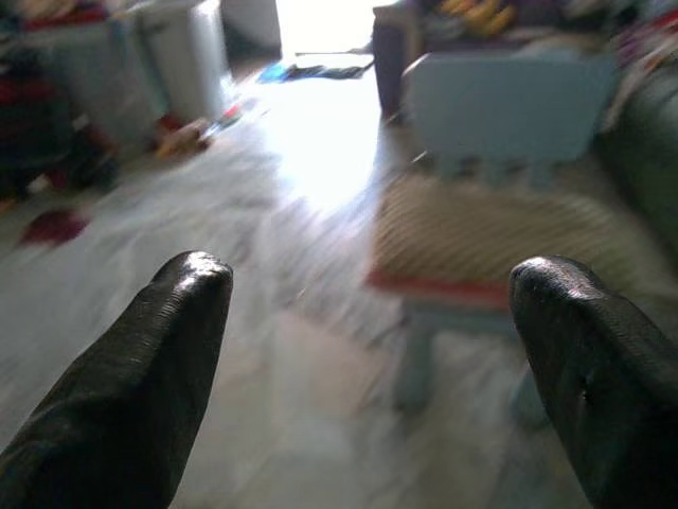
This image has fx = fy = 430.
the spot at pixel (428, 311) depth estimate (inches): 31.5
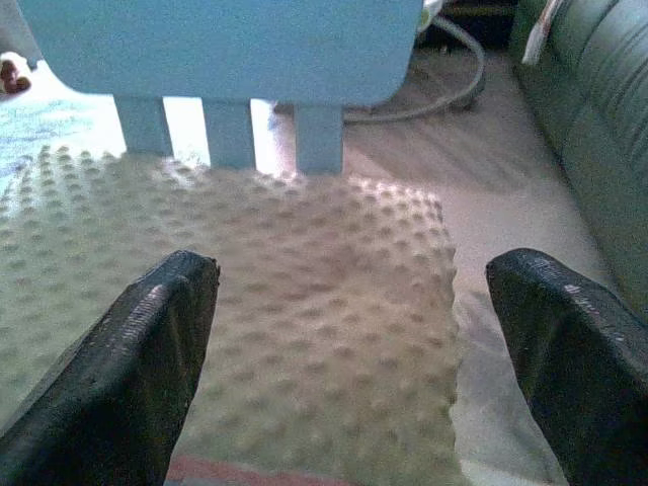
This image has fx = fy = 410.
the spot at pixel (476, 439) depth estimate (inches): 24.2
